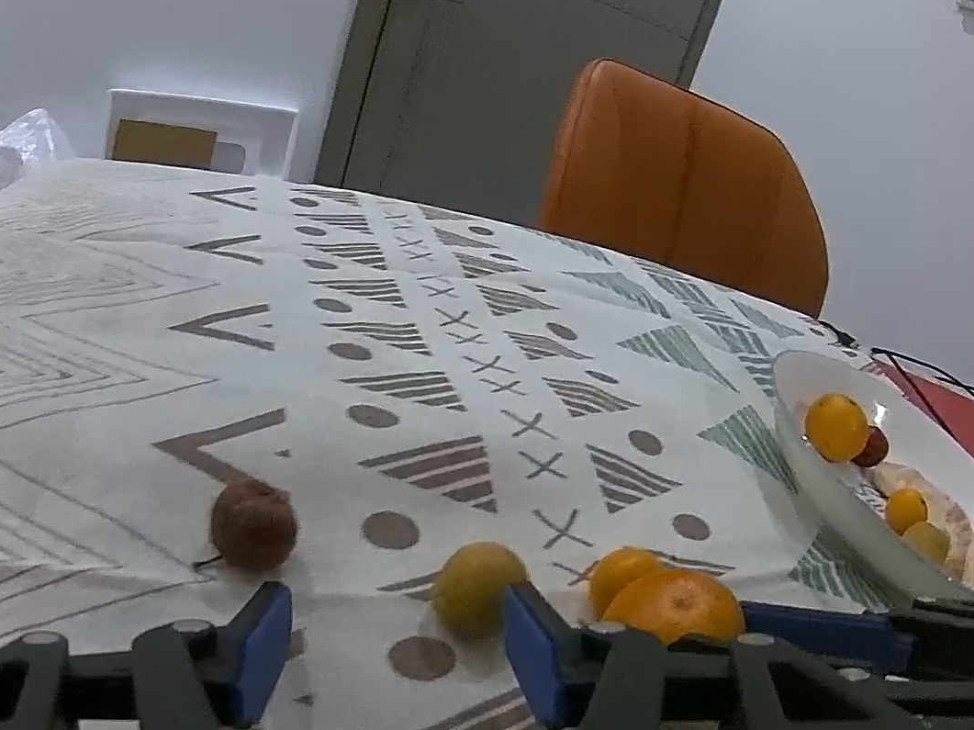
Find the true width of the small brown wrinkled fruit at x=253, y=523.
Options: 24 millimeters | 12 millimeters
24 millimeters

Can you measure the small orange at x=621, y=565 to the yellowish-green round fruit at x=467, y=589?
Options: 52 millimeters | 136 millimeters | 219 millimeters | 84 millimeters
52 millimeters

